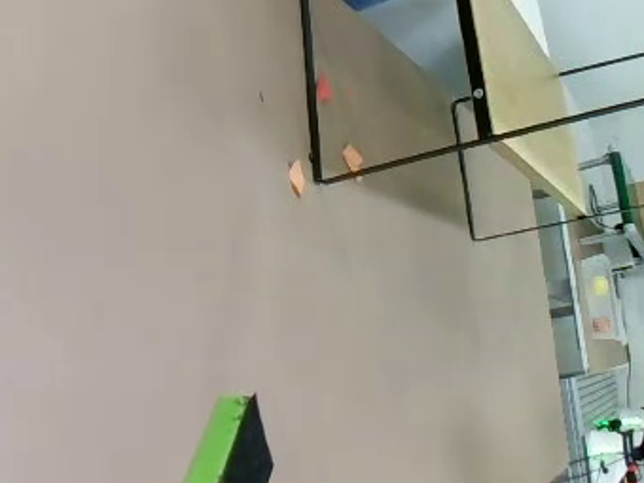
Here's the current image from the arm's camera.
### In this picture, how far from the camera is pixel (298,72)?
About 591 millimeters from the camera.

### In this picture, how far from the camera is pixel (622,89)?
About 2710 millimeters from the camera.

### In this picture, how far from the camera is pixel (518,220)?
About 1136 millimeters from the camera.

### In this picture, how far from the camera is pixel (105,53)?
About 391 millimeters from the camera.

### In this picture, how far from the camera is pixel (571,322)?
About 2034 millimeters from the camera.

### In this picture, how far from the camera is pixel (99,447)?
About 337 millimeters from the camera.

